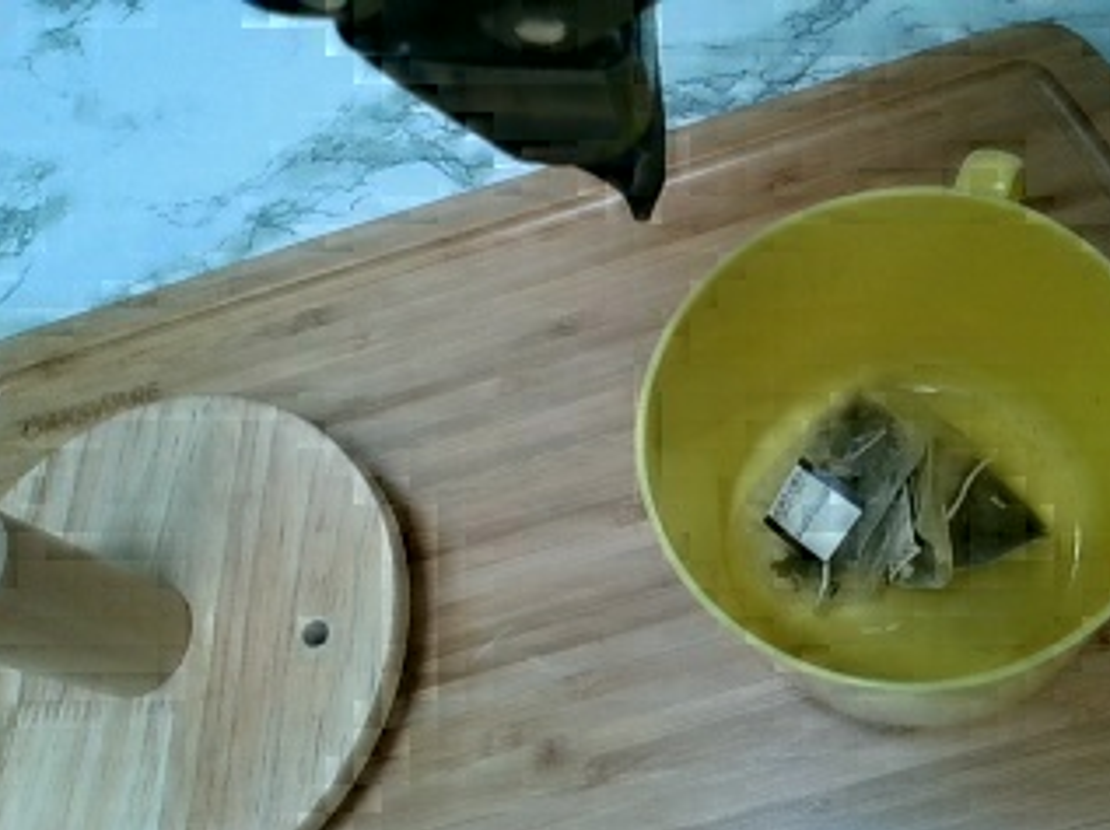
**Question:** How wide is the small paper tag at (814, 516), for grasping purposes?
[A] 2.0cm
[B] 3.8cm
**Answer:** [A] 2.0cm

